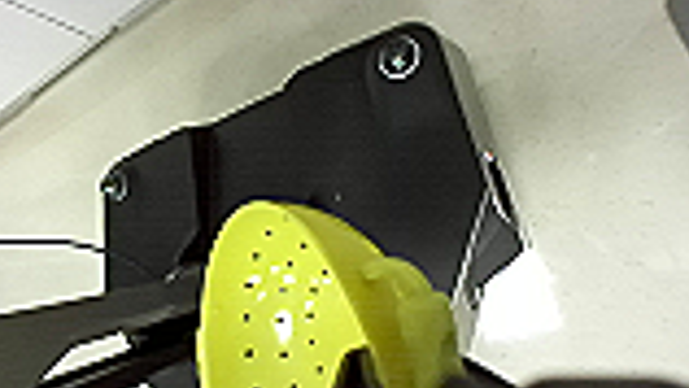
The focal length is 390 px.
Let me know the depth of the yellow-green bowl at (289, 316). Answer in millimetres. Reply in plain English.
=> The yellow-green bowl at (289, 316) has a depth from the camera of 201 mm.
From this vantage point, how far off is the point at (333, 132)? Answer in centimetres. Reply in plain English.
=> Measured from the camera, the point at (333, 132) is 51.9 cm away.
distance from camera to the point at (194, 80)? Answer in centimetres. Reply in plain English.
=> The estimated depth of the point at (194, 80) from the camera is 100.7 cm.
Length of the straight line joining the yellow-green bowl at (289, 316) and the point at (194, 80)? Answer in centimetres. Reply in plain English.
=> The Euclidean distance from the yellow-green bowl at (289, 316) to the point at (194, 80) measures 95.0 cm.
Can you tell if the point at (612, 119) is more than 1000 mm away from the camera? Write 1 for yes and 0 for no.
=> 0
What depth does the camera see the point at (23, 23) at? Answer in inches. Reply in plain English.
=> The point at (23, 23) lies at roughly 37.7 in from the camera.
